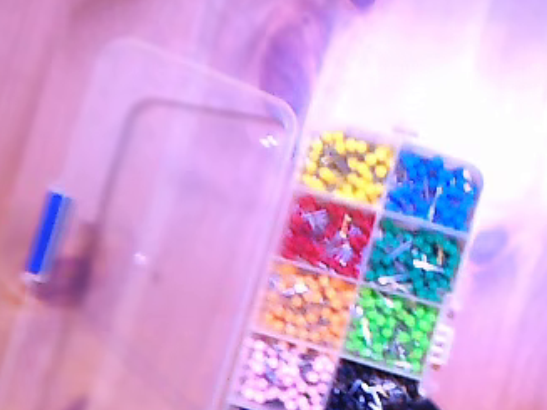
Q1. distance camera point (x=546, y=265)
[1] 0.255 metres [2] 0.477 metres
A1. 1

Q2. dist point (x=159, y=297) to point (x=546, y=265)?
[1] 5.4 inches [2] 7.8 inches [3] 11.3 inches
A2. 1

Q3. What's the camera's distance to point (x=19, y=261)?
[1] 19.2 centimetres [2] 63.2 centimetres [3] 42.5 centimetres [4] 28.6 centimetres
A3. 4

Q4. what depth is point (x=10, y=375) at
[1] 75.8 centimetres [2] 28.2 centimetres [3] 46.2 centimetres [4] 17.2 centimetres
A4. 2

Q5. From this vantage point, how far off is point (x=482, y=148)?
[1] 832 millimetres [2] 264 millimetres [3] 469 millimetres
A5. 2

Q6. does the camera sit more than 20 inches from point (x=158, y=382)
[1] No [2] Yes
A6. 1

